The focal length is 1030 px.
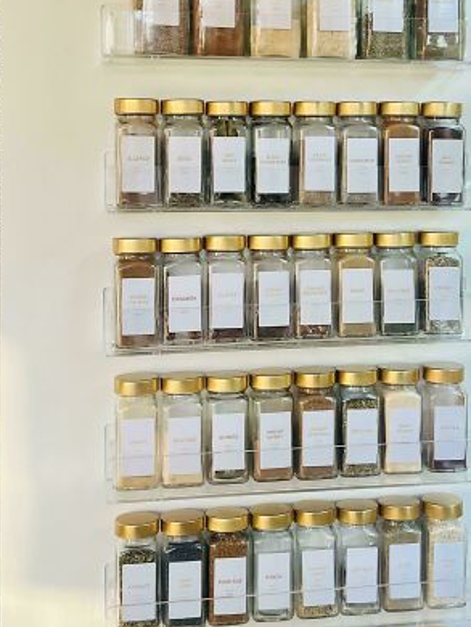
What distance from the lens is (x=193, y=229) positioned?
1362mm

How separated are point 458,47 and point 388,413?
19.2 inches

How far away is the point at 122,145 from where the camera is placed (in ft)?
4.15

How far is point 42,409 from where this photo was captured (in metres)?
1.38

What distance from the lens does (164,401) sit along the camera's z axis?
4.43ft

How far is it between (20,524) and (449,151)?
29.4 inches

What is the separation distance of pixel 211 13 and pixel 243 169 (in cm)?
20

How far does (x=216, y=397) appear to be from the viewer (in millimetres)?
1347

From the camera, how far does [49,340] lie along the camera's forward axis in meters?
1.37

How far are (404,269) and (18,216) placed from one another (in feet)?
1.66

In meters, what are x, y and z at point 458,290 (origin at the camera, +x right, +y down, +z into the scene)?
(0.30, -0.03, 1.35)

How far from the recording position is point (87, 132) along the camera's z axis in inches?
52.6

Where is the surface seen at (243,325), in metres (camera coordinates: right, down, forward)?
(0.01, 0.01, 1.32)

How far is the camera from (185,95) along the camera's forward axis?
1.34m

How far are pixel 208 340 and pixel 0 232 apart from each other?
31 centimetres

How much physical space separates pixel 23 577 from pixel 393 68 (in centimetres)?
84

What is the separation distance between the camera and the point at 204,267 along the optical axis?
1.33m

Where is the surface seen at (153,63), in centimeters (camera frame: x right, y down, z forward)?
(-11, -33, 133)
